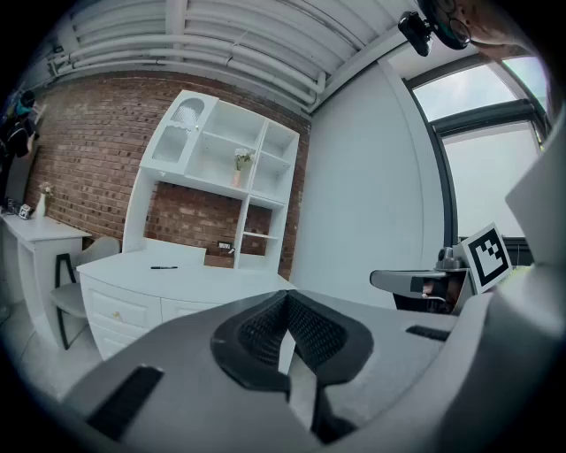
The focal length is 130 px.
Operator: Guess how far the desk @ 176,278 is from the lens.
a. 102 millimetres b. 479 millimetres c. 286 millimetres d. 171 millimetres
Robot: b. 479 millimetres
Operator: What distance is the spot at 393,273 from the camera at?
a. 142 millimetres b. 254 millimetres
Robot: a. 142 millimetres
Operator: Which is farther away in this picture, the spot at 281,270 or the spot at 192,132?
a. the spot at 192,132 b. the spot at 281,270
Robot: b. the spot at 281,270
Operator: What depth would a depth sensor at the camera report for the spot at 274,336?
a. 139 millimetres b. 238 millimetres c. 81 millimetres
Robot: c. 81 millimetres
Operator: What's the depth to the spot at 300,274?
a. 729 millimetres b. 1213 millimetres c. 438 millimetres d. 263 millimetres
Robot: b. 1213 millimetres
